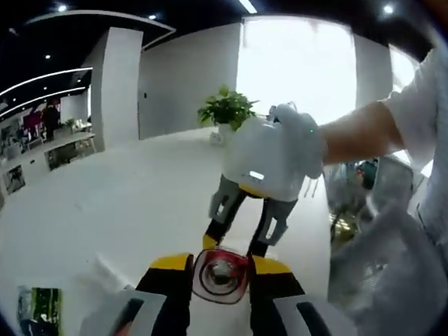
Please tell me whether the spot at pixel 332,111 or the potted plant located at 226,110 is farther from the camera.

The spot at pixel 332,111 is more distant.

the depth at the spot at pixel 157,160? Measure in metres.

The spot at pixel 157,160 sits about 0.689 metres away.

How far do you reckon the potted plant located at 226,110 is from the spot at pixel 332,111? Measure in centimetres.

About 165.2 centimetres apart.

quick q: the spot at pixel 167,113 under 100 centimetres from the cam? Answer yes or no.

no

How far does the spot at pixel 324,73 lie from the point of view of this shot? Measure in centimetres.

Its depth is about 160.6 centimetres.

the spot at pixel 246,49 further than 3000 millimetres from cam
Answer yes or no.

no

